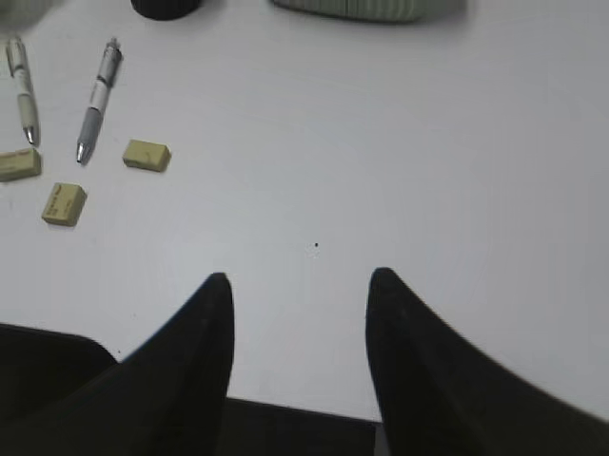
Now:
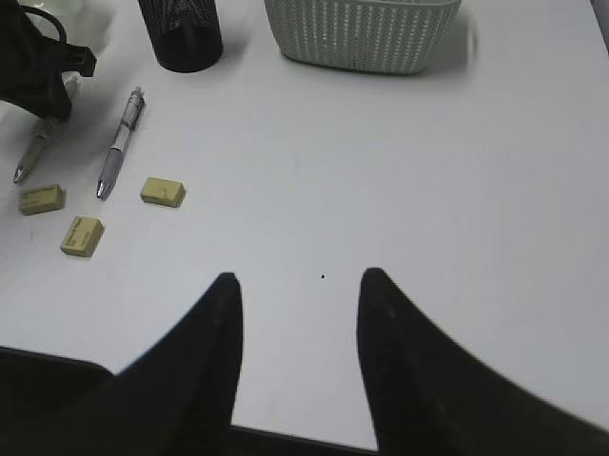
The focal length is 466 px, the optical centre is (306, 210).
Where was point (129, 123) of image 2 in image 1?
[106, 79]
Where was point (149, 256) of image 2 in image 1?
[136, 225]
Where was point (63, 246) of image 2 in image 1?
[44, 215]
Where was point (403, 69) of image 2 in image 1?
[400, 17]
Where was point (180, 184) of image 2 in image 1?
[164, 147]
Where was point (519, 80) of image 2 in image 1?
[520, 29]
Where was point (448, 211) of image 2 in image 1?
[444, 174]
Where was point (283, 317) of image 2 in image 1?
[276, 287]
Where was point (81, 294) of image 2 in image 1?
[67, 265]
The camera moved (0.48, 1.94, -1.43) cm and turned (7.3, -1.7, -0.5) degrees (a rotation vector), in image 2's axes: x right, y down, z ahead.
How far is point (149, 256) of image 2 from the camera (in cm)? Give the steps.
Match in image 1: (136, 225)
Lens distortion: small
Without the rotation = (136, 225) rotated by (-7.3, 1.7, 0.5) degrees = (149, 283)
Shift in y = 283 - 256 = 27 px
Pixels from centre = 283 - 210 = 73 px
Depth = (focal length · move down - pixels from centre · move ahead) / shift = (466 · 1.94 - 73 · (-1.43)) / 27 = (904.04 - (-104.39)) / 27 = 1008.43 / 27 = 37.3 cm
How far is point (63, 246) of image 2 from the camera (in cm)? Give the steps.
Match in image 1: (44, 215)
Lens distortion: small
Without the rotation = (44, 215) rotated by (-7.3, 1.7, 0.5) degrees = (59, 272)
Shift in y = 272 - 246 = 26 px
Pixels from centre = 272 - 210 = 62 px
Depth = (focal length · move down - pixels from centre · move ahead) / shift = (466 · 1.94 - 62 · (-1.43)) / 26 = (904.04 - (-88.66)) / 26 = 992.7 / 26 = 38.2 cm
